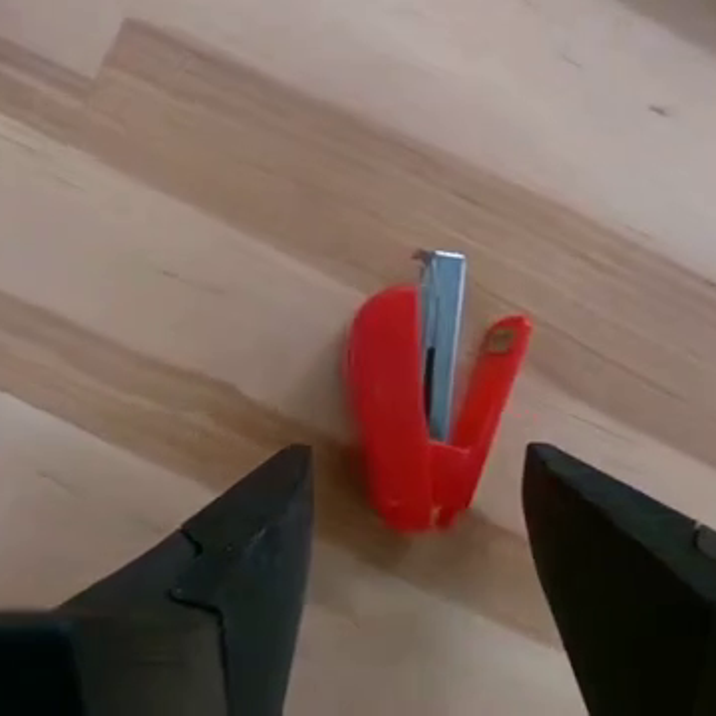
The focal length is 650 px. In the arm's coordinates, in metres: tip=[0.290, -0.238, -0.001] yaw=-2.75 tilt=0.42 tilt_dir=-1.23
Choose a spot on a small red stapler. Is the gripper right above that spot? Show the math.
Small red stapler: at (428, 414)
Where the gripper would land: (426, 469)
Gap right in the image: about 0.000 m
Gap up in the image: about 0.010 m
Image right, in the arm's axes = (cos(yaw), sin(yaw)) = (cos(-2.75), sin(-2.75)) = (-0.924, -0.382)
Image up, in the arm's axes = (-sin(yaw), cos(yaw)) = (0.382, -0.924)
Move = gap right * image right + gap up * image up = 0.000 * (-0.924, -0.382) + 0.010 * (0.382, -0.924) = (0.004, -0.009) m
New position = tip + move = (0.290, -0.238) + (0.004, -0.009) = (0.294, -0.247) m
Length of the move = sqrt(0.004^2 + (-0.009)^2) = 0.010 m
Lined up (within 0.02 m)? 0.010 < 0.02, so yes
